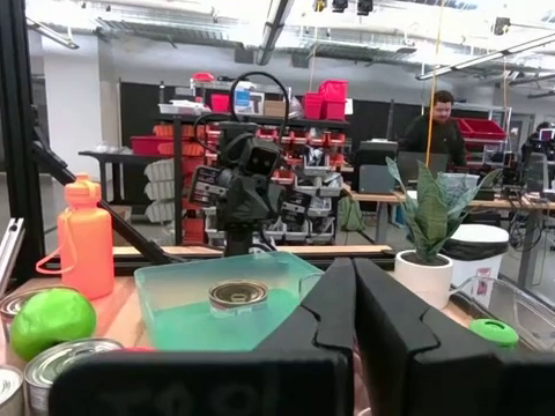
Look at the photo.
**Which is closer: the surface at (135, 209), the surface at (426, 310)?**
the surface at (426, 310)

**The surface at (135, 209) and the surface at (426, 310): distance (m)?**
around 3.84 m

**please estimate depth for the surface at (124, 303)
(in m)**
around 0.60 m

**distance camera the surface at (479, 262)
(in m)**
around 2.02 m

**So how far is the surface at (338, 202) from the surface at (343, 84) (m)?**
around 0.72 m

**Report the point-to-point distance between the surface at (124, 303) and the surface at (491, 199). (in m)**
around 2.30 m

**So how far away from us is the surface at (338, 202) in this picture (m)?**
around 2.35 m

